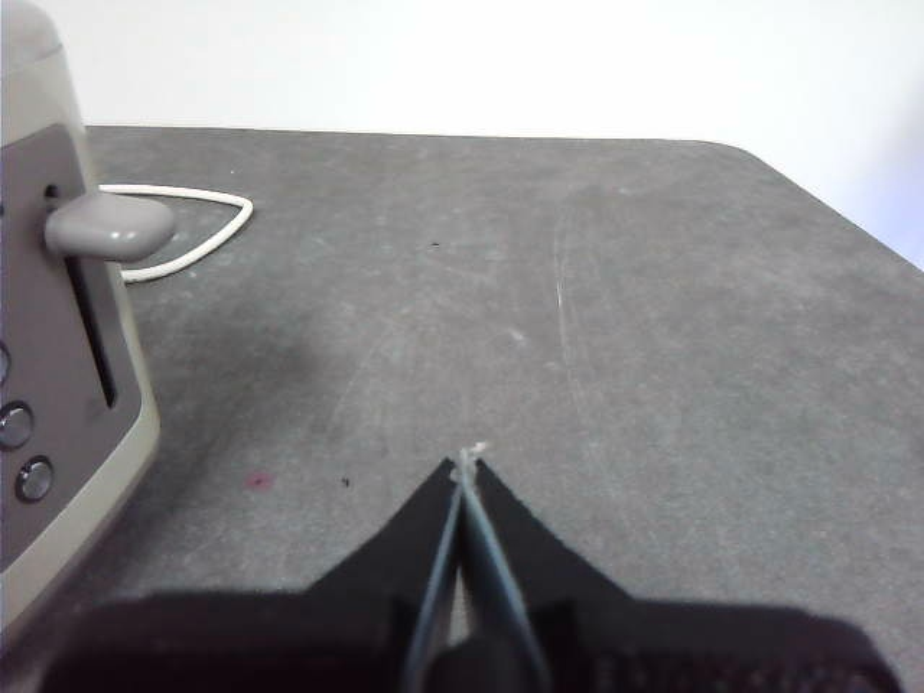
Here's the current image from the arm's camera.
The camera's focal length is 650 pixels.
The fingertips would draw even with the lever at (x=101, y=224) after a forward move of 72 mm.
The gripper is lined up with the lever at (x=101, y=224) once it moves 106 mm left and 37 mm up.
Relative to my fingers, the button at (x=15, y=415) is on my left.
To be level with the button at (x=15, y=415), the gripper must still advance 49 mm.
